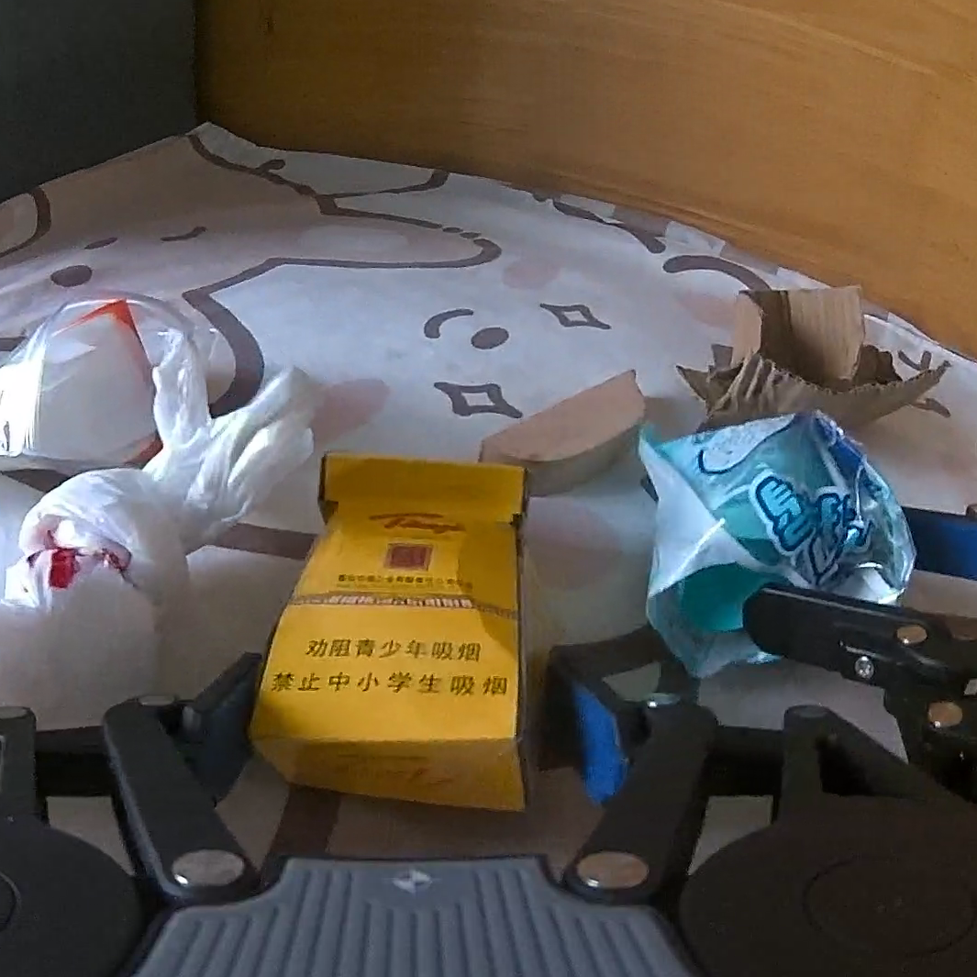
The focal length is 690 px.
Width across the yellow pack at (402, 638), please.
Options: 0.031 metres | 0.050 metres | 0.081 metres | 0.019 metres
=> 0.050 metres
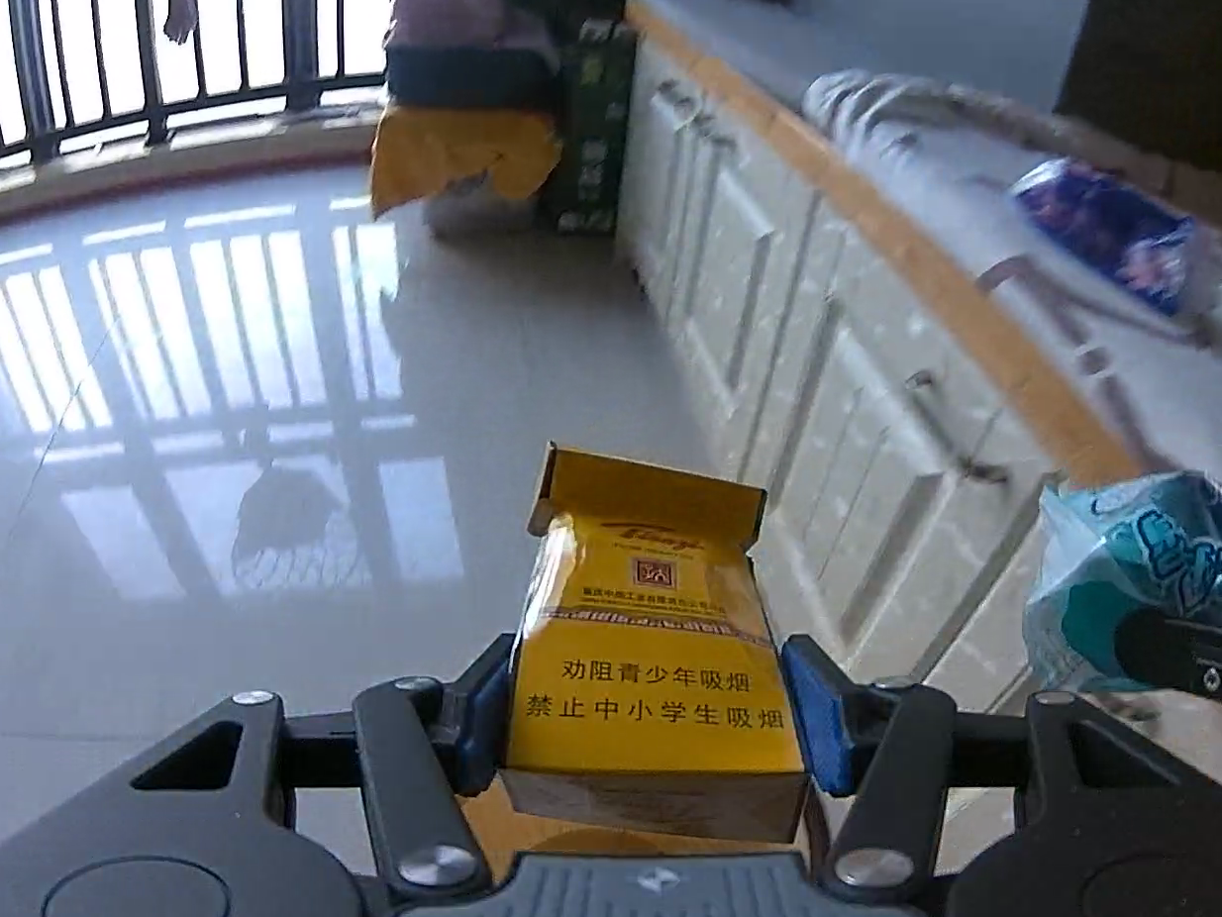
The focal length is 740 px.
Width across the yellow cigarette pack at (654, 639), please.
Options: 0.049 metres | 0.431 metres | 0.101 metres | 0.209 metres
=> 0.049 metres
